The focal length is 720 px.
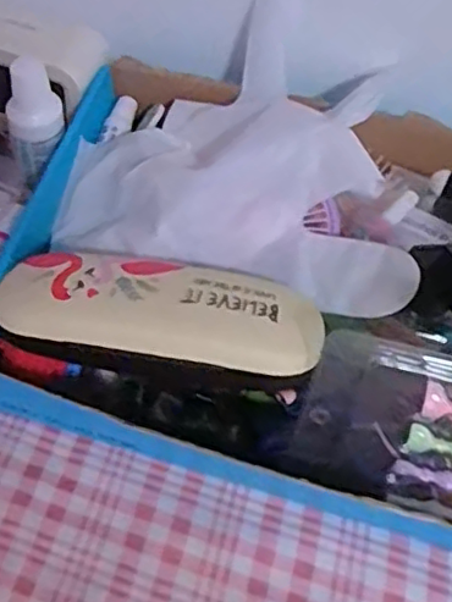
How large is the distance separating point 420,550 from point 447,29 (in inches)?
10.79

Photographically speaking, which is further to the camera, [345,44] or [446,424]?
[345,44]

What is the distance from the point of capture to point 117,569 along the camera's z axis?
351 mm

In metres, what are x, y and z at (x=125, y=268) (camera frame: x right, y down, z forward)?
(-0.050, -0.017, 0.352)

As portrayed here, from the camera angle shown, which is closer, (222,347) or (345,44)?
(222,347)

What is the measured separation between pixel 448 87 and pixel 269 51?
0.111 m

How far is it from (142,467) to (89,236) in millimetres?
126

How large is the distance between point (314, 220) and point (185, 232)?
68mm

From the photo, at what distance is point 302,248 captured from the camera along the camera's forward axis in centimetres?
38.0

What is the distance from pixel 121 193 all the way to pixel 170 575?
7.57 inches

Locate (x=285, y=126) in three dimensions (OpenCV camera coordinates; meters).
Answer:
(0.031, -0.095, 0.382)

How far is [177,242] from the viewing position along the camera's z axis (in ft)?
1.227

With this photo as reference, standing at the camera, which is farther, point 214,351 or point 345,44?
point 345,44

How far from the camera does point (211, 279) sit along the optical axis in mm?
347

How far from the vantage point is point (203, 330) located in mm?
330

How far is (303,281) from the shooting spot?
375 millimetres

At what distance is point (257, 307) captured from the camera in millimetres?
339

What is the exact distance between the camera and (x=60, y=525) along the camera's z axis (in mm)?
358

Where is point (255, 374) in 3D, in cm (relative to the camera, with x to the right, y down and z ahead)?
(1.2, 3.0, 32.8)

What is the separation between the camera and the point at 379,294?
1.155 feet

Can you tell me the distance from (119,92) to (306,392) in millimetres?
229
